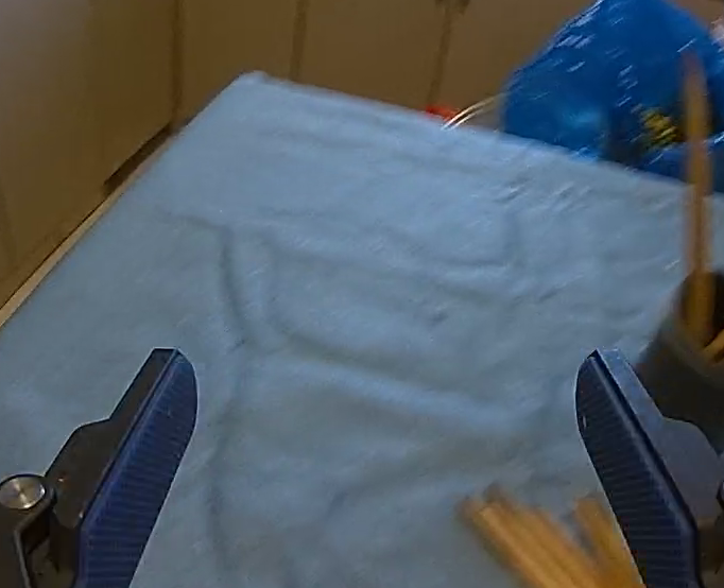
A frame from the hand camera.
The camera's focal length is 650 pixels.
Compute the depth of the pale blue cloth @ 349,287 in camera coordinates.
422 millimetres

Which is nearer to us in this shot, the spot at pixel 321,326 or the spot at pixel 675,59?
The spot at pixel 321,326

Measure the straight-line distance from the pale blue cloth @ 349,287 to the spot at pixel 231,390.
113 millimetres

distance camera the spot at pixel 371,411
351 millimetres

